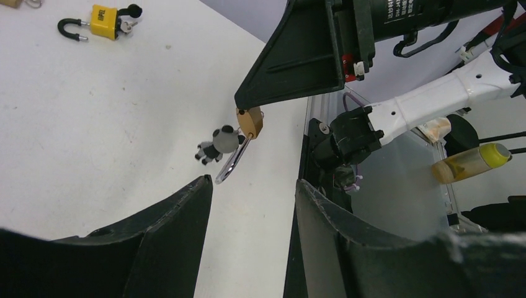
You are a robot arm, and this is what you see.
The lateral offset of the held padlock seen at 250,122 from the gripper fingertips is 0.5 centimeters to the left.
Along the gripper's pointing direction, the yellow padlock seen at 102,13 lies ahead of the fingertips by 35.3 centimeters.
Projected onto the approach axis, the distance from the fingertips to the held padlock seen at 250,122 comes to 8.0 centimeters.
Relative to the gripper, the yellow padlock seen at 102,13 is on the left.
